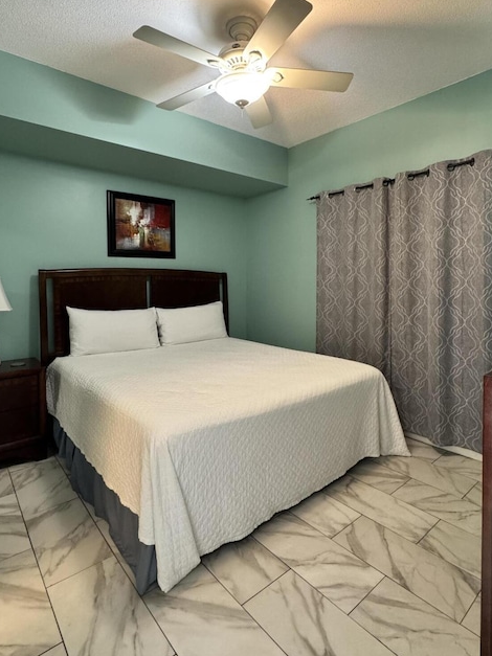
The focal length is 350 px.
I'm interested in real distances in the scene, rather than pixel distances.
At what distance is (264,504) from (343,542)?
410 millimetres

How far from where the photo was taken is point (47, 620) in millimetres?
1385

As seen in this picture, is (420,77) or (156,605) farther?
(420,77)

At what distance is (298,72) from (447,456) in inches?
103

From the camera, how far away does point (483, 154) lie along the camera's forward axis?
2.23 m

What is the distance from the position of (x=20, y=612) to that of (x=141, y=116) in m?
2.87

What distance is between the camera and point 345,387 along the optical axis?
212 centimetres

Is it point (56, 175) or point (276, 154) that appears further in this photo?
point (276, 154)

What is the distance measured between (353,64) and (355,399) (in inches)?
82.8

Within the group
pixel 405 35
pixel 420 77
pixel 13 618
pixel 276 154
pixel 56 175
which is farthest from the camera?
pixel 276 154

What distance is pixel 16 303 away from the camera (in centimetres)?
275

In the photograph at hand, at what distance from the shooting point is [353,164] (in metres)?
2.99

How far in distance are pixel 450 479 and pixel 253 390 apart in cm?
142

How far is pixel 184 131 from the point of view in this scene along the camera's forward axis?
2.73 metres

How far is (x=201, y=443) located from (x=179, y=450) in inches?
4.1

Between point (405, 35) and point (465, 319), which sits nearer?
point (405, 35)

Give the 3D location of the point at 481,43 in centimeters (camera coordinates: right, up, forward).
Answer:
(137, 167, 191)

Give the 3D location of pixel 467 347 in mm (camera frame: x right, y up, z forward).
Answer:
(1508, -118, 2459)

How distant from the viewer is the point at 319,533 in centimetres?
185

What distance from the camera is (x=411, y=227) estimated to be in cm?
264

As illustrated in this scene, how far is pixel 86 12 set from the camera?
160cm

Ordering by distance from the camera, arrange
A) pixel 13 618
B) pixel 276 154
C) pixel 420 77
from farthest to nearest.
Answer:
1. pixel 276 154
2. pixel 420 77
3. pixel 13 618

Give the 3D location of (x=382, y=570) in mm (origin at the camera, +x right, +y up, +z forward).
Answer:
(582, -1024, 1637)
